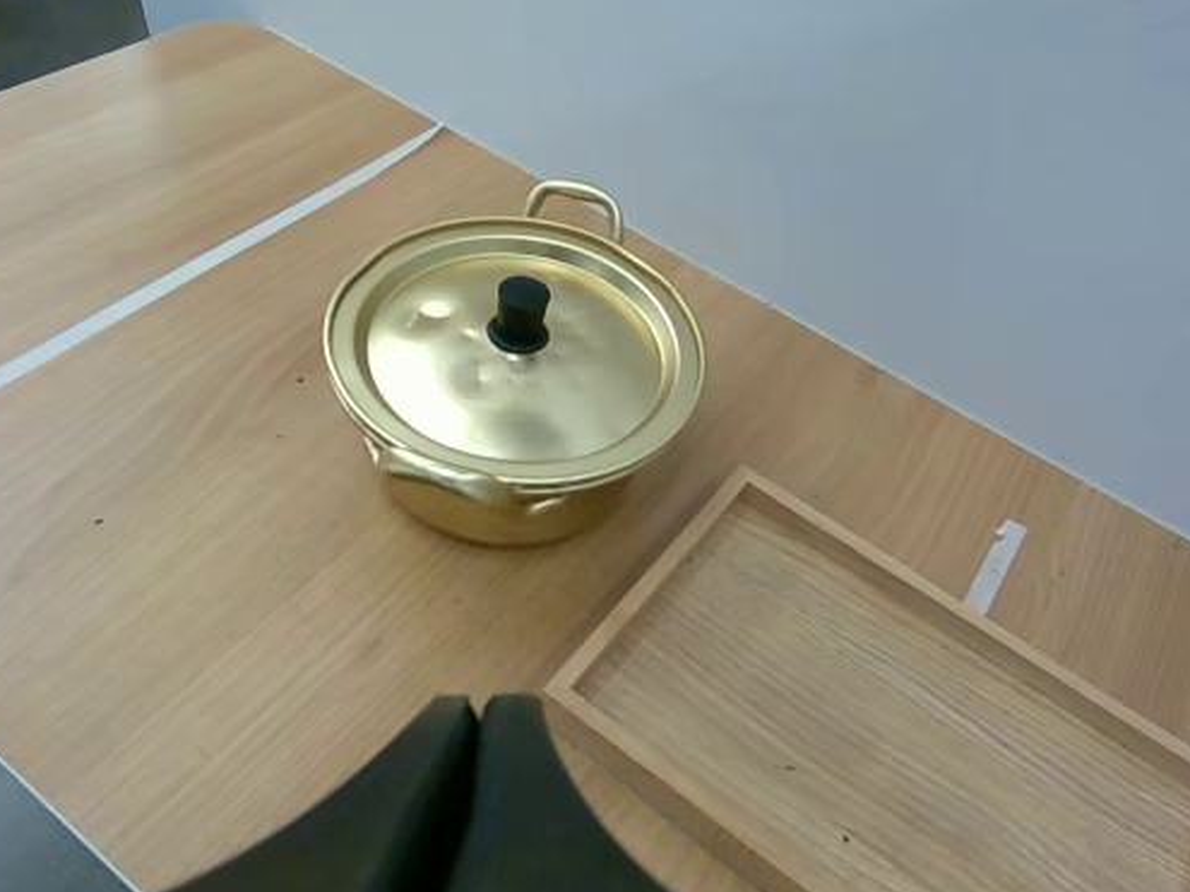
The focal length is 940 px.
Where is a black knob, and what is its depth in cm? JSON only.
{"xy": [520, 308], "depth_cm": 39.4}
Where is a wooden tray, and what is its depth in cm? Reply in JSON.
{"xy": [897, 741], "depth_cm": 39.5}
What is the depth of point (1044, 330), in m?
0.49
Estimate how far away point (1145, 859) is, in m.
0.38
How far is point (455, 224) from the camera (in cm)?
46.3
